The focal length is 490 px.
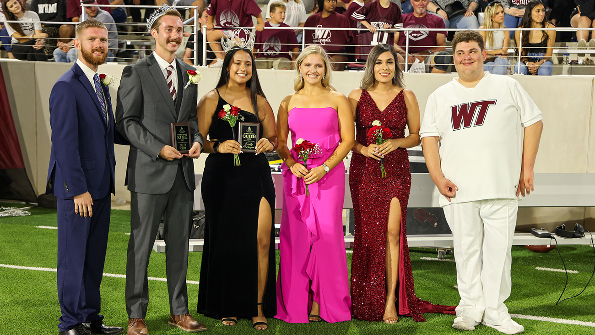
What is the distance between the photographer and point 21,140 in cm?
967

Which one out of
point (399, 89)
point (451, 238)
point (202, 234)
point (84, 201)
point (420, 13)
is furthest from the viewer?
point (420, 13)

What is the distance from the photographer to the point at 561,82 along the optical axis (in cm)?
791

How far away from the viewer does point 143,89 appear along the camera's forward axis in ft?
11.7

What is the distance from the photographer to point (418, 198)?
4828 mm

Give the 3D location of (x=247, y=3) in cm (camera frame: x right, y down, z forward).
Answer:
(-93, -303, 910)

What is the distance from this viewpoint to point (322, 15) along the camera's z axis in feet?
30.4

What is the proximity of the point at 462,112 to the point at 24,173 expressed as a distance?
8715mm

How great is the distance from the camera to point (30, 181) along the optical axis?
971 centimetres

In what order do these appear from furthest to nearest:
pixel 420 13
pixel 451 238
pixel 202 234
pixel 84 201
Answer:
pixel 420 13
pixel 202 234
pixel 451 238
pixel 84 201

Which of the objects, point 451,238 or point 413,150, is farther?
point 413,150

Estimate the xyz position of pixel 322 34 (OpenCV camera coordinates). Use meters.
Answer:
(0.46, -2.43, 9.02)

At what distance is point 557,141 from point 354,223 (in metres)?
5.44

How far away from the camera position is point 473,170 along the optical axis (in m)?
3.81

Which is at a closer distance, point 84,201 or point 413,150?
point 84,201

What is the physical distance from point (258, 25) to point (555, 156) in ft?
18.3

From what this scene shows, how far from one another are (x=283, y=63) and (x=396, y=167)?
18.3 feet

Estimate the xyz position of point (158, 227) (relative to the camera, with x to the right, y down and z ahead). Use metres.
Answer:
(-1.05, 0.45, 3.73)

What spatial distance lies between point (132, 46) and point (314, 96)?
7.96 m

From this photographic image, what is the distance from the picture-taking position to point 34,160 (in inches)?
383

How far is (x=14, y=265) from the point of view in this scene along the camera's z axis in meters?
5.52

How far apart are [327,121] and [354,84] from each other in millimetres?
4847

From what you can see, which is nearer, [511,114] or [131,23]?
[511,114]
